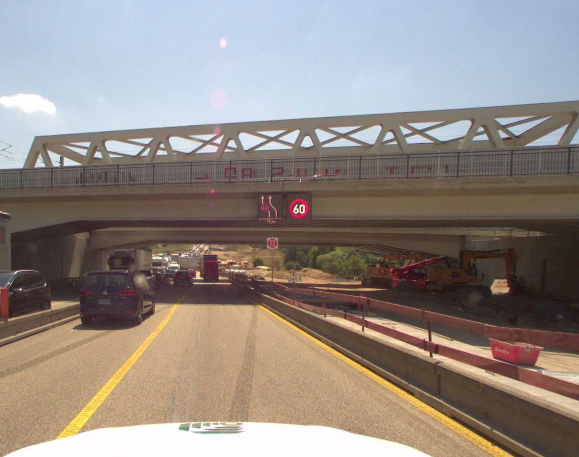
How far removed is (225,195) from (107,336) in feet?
49.7

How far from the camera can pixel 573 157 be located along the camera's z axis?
3527cm

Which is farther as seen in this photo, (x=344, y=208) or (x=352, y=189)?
(x=344, y=208)

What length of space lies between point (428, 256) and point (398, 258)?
27.2 feet

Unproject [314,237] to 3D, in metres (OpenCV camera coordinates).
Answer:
(2.75, 1.28, 53.57)

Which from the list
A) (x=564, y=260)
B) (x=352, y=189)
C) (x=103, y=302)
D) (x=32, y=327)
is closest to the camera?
(x=32, y=327)

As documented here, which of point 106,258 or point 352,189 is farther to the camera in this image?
point 106,258

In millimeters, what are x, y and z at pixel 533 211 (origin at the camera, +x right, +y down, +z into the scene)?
(11968, -652, 23491)

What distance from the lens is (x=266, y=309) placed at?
54.4 feet

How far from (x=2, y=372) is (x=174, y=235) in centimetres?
5050

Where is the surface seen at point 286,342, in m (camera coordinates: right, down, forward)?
(-0.11, 2.46, 8.56)

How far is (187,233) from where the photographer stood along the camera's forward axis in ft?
177

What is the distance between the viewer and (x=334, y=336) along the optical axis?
8.42 metres

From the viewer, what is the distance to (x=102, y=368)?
5.60 meters

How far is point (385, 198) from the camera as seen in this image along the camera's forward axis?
23711 millimetres

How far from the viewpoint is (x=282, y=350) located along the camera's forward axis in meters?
7.78

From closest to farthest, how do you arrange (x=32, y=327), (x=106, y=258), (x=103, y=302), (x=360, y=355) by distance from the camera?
(x=360, y=355), (x=32, y=327), (x=103, y=302), (x=106, y=258)

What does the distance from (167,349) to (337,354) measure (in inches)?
130

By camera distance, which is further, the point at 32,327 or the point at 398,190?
the point at 398,190

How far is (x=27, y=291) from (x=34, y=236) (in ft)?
77.6

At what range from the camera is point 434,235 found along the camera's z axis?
53167 millimetres

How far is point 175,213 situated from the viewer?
24.0m

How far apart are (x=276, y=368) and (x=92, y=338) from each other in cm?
482
